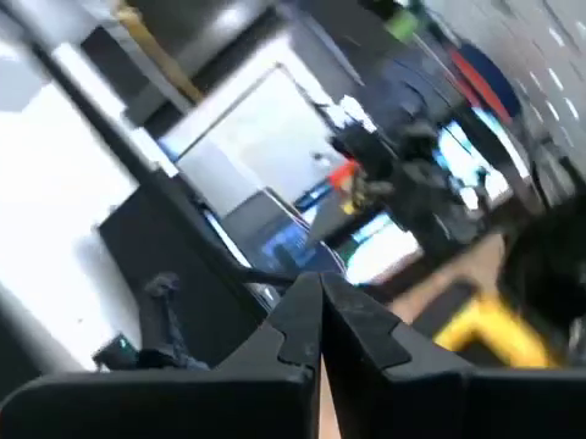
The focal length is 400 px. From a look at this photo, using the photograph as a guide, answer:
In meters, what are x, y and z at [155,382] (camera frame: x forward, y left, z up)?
(0.034, 0.012, -0.014)

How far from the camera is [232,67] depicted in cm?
323.0

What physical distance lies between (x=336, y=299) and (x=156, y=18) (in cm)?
383.9

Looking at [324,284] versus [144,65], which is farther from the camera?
[144,65]

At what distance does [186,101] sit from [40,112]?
1.25 m

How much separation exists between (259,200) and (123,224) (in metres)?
1.09

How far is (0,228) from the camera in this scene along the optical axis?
2549 millimetres

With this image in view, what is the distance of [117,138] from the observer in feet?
2.48

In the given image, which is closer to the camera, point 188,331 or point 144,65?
point 188,331

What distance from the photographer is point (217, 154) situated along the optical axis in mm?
3043

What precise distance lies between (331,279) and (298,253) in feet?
8.65

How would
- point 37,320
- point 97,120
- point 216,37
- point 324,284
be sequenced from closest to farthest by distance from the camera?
point 324,284, point 97,120, point 37,320, point 216,37

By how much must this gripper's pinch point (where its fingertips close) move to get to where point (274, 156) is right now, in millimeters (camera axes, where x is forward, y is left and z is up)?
(2835, 151, 488)

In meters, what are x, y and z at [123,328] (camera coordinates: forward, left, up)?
(2.892, 1.264, -0.816)

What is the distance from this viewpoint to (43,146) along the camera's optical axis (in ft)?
10.29

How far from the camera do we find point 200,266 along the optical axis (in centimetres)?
281.6

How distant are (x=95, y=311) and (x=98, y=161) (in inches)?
52.70

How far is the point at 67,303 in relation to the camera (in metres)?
2.64

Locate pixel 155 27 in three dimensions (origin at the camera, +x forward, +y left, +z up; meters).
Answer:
(3.311, 1.173, 1.640)

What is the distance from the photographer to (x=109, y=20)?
3.32 m

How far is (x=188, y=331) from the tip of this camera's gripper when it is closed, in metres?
3.04

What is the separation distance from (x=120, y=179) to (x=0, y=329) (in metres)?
1.35

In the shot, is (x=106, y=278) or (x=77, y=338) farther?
(x=106, y=278)

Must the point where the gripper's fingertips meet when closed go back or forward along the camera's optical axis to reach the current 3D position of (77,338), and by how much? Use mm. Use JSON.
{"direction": "forward", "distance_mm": 2450}

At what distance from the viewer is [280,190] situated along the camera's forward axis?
298.3cm

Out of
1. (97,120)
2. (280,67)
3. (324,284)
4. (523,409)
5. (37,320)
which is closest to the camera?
(523,409)

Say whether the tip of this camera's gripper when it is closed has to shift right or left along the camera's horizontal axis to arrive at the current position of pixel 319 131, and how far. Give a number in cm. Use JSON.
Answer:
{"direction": "right", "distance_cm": 18.0}
